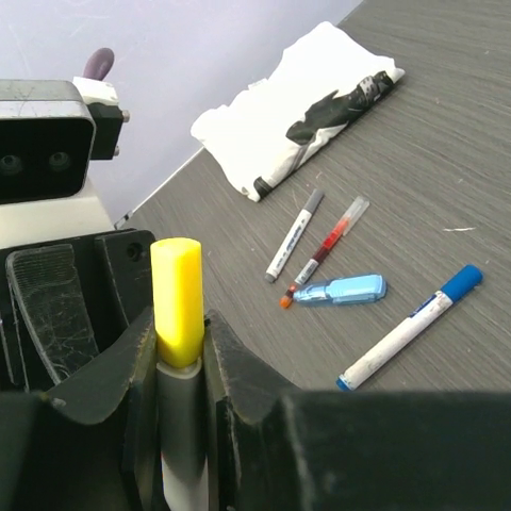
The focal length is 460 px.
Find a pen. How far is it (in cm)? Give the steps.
Position in the image: (301, 220)
Opposite edges: (267, 281), (319, 190)
Size in the image = √((319 - 267)² + (281 - 190)²) = 105 px
True size ≈ 12.2 cm
Depth = focal length × true size / size in the image = 460 × 12.2 / 105 = 53.4 cm
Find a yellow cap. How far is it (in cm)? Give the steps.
Position in the image: (176, 252)
Opposite edges: (175, 238), (182, 368)
Size in the image = √((182 - 175)² + (368 - 238)²) = 130 px
True size ≈ 3.2 cm
Depth = focal length × true size / size in the image = 460 × 3.2 / 130 = 11.3 cm
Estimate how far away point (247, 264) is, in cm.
54.4
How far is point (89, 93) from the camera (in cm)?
17.9
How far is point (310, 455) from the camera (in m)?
0.032
